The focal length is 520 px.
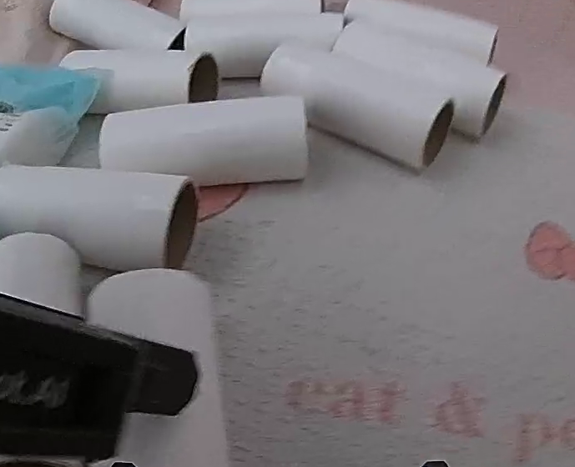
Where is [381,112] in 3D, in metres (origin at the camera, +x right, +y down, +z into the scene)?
(0.047, -0.062, 0.253)

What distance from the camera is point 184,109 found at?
0.811 feet

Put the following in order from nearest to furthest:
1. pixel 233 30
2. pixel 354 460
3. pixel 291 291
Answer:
pixel 354 460 → pixel 291 291 → pixel 233 30

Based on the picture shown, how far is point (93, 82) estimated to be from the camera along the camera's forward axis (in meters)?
0.28

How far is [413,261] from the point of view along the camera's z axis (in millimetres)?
216

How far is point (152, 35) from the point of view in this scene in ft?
1.09

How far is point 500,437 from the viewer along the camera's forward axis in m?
0.16

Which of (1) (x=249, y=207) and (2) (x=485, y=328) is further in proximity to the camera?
(1) (x=249, y=207)

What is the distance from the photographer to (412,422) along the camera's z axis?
0.17 metres

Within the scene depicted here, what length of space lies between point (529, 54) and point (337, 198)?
21.6cm

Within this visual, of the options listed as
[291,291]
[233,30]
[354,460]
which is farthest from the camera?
[233,30]

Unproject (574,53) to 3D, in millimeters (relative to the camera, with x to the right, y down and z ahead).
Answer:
(216, -147, 334)

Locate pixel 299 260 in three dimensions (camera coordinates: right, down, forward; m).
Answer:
(0.005, 0.012, 0.227)

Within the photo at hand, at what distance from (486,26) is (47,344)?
0.29m

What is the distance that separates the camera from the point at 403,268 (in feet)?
0.70

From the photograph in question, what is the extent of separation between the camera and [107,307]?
168 mm

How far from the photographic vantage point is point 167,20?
34.0 centimetres

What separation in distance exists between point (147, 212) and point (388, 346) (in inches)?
4.39

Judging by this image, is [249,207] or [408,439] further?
[249,207]

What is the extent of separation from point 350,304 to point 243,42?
7.59 inches

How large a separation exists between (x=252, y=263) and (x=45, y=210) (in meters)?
0.10

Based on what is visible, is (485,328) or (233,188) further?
(233,188)

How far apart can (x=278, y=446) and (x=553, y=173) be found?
18.9cm
